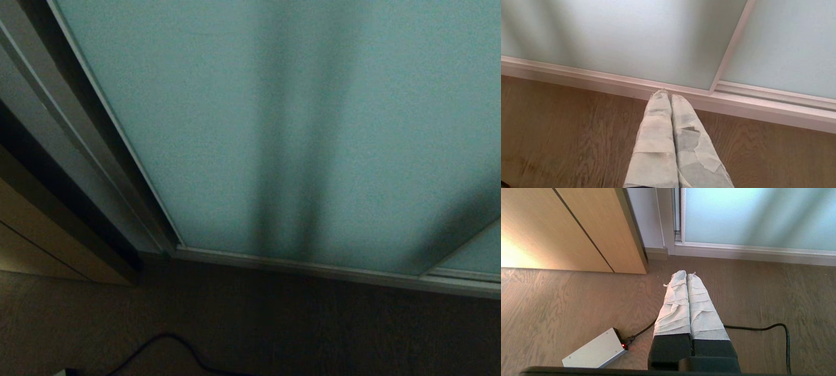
The door @ (594,12) is at a depth of 53.5 cm.
In camera coordinates, the bottom rail @ (789,109) has a depth of 71.5 cm.
Going straight from the bottom rail @ (789,109) to the door @ (594,12) covers 54.3 cm.
